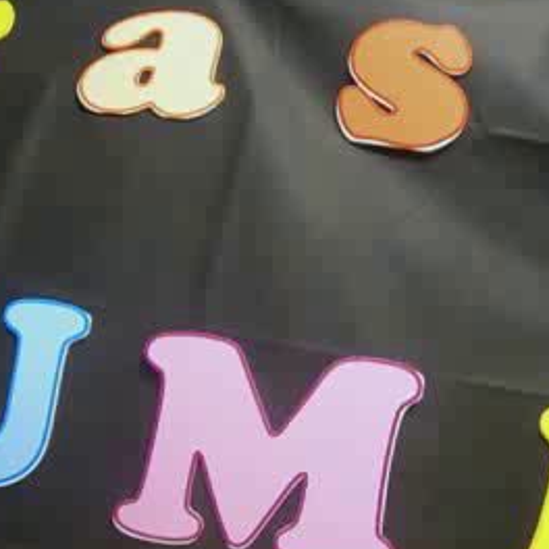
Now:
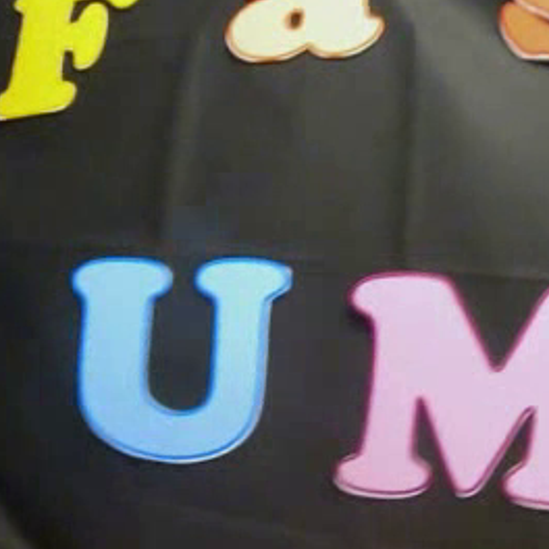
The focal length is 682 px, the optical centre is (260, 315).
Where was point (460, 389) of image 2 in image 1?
[238, 449]
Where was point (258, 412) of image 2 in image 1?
[45, 449]
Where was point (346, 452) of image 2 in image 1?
[124, 495]
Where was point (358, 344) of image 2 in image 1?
[145, 395]
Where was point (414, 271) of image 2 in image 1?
[208, 332]
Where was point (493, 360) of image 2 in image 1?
[272, 425]
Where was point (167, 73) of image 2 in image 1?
[17, 111]
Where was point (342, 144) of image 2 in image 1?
[161, 201]
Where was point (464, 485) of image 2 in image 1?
[236, 539]
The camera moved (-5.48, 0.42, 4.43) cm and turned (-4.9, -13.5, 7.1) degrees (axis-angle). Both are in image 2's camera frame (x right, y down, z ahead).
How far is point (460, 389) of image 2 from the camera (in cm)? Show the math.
In image 1: (238, 449)
Lens distortion: too large to triangulate
Depth ≈ 79.4 cm
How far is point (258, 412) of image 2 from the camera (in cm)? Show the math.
In image 1: (45, 449)
Lens distortion: too large to triangulate
Depth ≈ 89.0 cm
